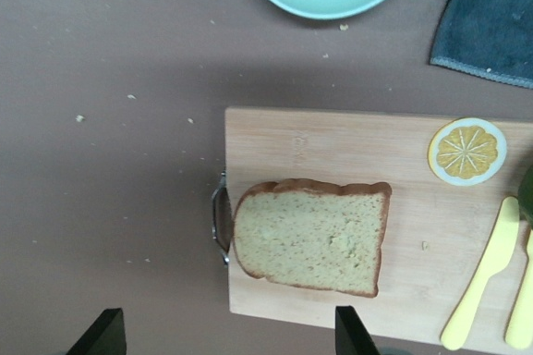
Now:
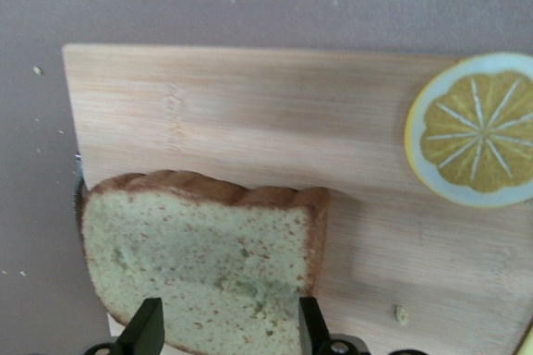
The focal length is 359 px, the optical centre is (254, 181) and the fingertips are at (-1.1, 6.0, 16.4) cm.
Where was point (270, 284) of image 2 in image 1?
[359, 236]
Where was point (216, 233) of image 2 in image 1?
[330, 211]
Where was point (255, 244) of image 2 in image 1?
[352, 215]
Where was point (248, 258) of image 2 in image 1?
[348, 223]
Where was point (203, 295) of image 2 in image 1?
[316, 248]
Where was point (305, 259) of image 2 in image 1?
[380, 219]
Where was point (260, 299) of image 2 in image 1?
[351, 246]
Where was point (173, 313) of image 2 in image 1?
[294, 263]
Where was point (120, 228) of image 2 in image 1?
[264, 215]
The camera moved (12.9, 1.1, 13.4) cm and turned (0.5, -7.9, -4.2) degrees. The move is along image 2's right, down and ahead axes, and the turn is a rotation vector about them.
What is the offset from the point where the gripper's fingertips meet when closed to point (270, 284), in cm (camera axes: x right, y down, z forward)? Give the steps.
Match in image 1: (359, 236)
Lens distortion: small
With the camera's turn undone = (359, 236) rotated by (-0.5, 7.9, 4.2) degrees = (411, 252)
Shift in x = 411 - 270 = 141 px
Pixels from centre = 411 - 254 = 157 px
Depth = (focal length * move right - pixels from centre * move ahead) / shift = (359 * 12.9 - 157 * 13.4) / 141 = (4631.1 - 2103.8) / 141 = 2527.3 / 141 = 17.9 cm
Right of the camera = (x - centre x) * depth / focal length = (270 - 254) * 17.9 / 359 = 0.8 cm
Down from the camera = (y - centre y) * depth / focal length = (284 - 181) * 17.9 / 359 = 5.1 cm
Offset = (right, down, depth) - fingertips = (0.8, 5.1, 17.9) - (-1.1, 6.0, 16.4) = (1.9, -0.9, 1.5) cm
Would the fingertips close on that exact spot? no
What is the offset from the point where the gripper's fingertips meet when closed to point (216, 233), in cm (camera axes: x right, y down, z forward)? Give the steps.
Match in image 1: (330, 211)
Lens distortion: small
With the camera's turn undone = (330, 211) rotated by (-0.5, 7.9, 4.2) degrees = (381, 223)
Shift in x = 381 - 216 = 165 px
Pixels from centre = 381 - 254 = 127 px
Depth = (focal length * move right - pixels from centre * move ahead) / shift = (359 * 12.9 - 127 * 13.4) / 165 = (4631.1 - 1701.8) / 165 = 2929.3 / 165 = 17.8 cm
Right of the camera = (x - centre x) * depth / focal length = (216 - 254) * 17.8 / 359 = -1.9 cm
Down from the camera = (y - centre y) * depth / focal length = (233 - 181) * 17.8 / 359 = 2.6 cm
Offset = (right, down, depth) - fingertips = (-1.9, 2.6, 17.8) - (-1.1, 6.0, 16.4) = (-0.8, -3.4, 1.4) cm
Would the fingertips close on that exact spot? no
